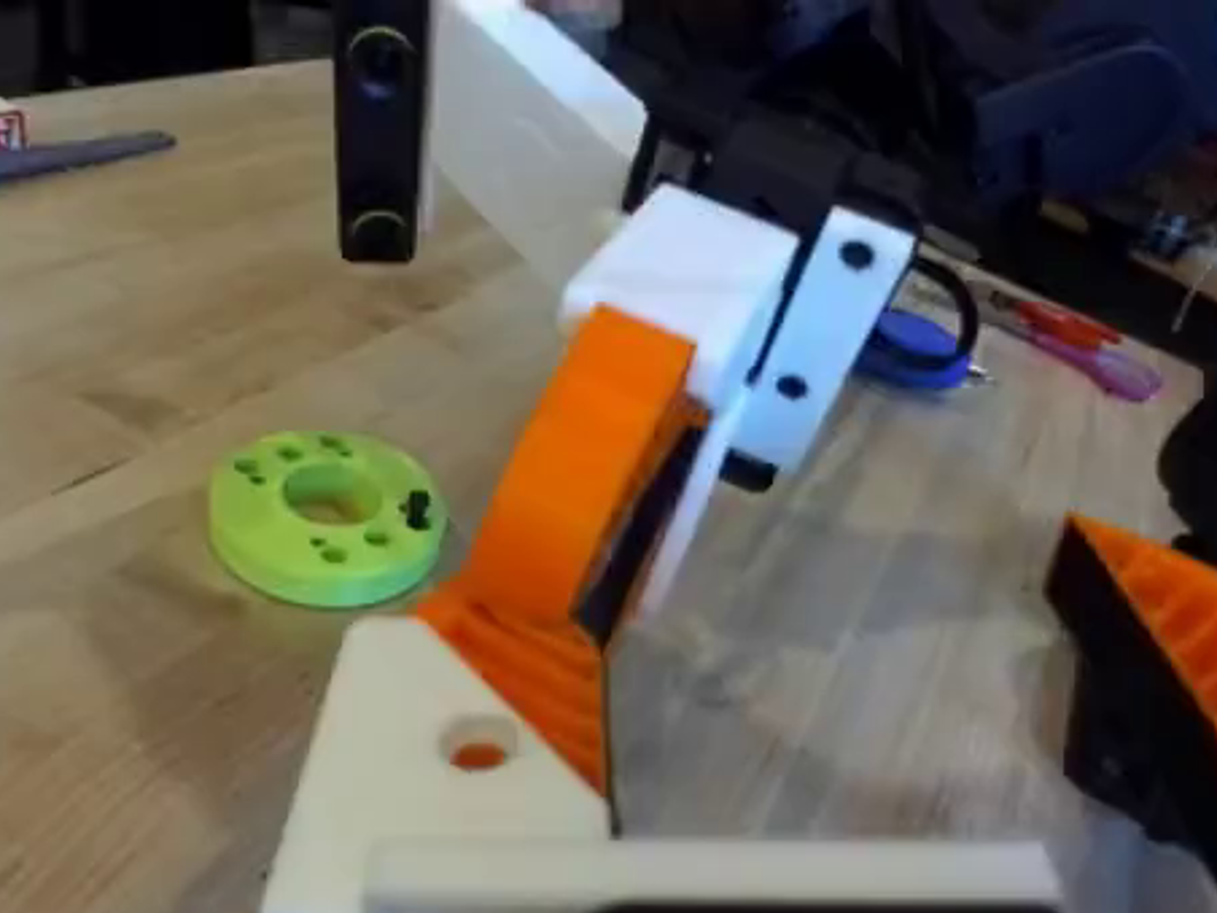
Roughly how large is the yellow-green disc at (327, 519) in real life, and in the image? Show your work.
Real span ~ 8.7 cm
Edge pixels: (212, 514), (446, 526)
Span in the image = sqrt((446 - 212)**2 + (526 - 514)**2) = 234 px
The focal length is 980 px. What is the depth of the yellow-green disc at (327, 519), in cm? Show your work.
Depth = focal length * real span / span in the image = 980 * 8.7 / 234 = 36.4 cm
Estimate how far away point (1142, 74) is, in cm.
27.5
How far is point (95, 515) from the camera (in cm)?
36.9
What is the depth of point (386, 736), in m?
0.110
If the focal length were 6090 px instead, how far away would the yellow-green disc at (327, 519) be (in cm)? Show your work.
Depth = focal length * real span / span in the image = 6090 * 8.7 / 234 = 226.4 cm
